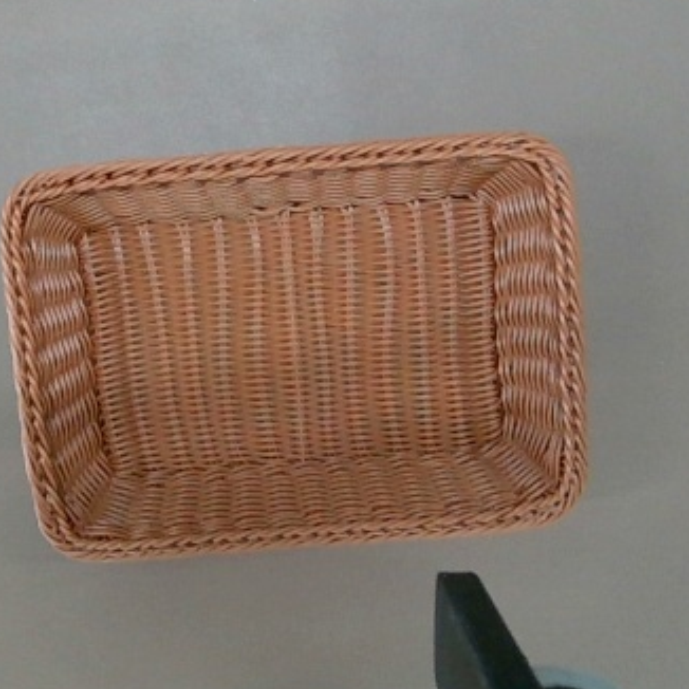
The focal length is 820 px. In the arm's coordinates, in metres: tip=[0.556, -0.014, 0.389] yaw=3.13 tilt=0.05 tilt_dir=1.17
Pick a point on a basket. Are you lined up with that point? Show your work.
Basket: at (280, 347)
Going straight down, the gripper lands at: (243, 298)
Gap right in the picture ~ 0.024 m
Gap up in the picture ~ -0.034 m
Picture right, in the arm's axes = (cos(yaw), sin(yaw)) = (cos(3.13), sin(3.13)) = (-1.000, 0.012)
Picture up, in the arm's axes = (-sin(yaw), cos(yaw)) = (-0.012, -1.000)
Move = gap right * picture right + gap up * picture up = 0.024 * (-1.000, 0.012) + (-0.034) * (-0.012, -1.000) = (-0.024, 0.034) m
Target = tip + move = (0.556, -0.014) + (-0.024, 0.034) = (0.532, 0.020) m
Distance to move = sqrt((-0.024)**2 + 0.034**2) = 0.042 m
Lined up (within 0.02 m)? 0.042 >= 0.02, so no
